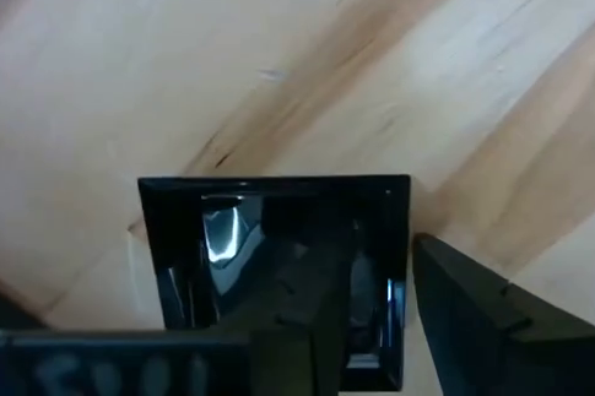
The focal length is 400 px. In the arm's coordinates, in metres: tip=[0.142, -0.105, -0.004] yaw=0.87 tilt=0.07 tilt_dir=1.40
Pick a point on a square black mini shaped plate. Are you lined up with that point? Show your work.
Square black mini shaped plate: pixel (222, 222)
Where the gripper would land: (378, 248)
Error right in the picture ~ -0.041 m
Error up in the picture ~ 0.008 m
Picture right, in the arm's axes = (cos(yaw), sin(yaw)) = (cos(0.87), sin(0.87)) = (0.645, 0.764)
Picture up, in the arm's axes = (-sin(yaw), cos(yaw)) = (-0.764, 0.645)
Move = error right * picture right + error up * picture up = -0.041 * (0.645, 0.764) + 0.008 * (-0.764, 0.645) = (-0.033, -0.026) m
New position = tip + move = (0.142, -0.105) + (-0.033, -0.026) = (0.109, -0.131) m
Length of the move = sqrt((-0.033)**2 + (-0.026)**2) = 0.042 m
Lined up (within 0.02 m)? 0.042 >= 0.02, so no
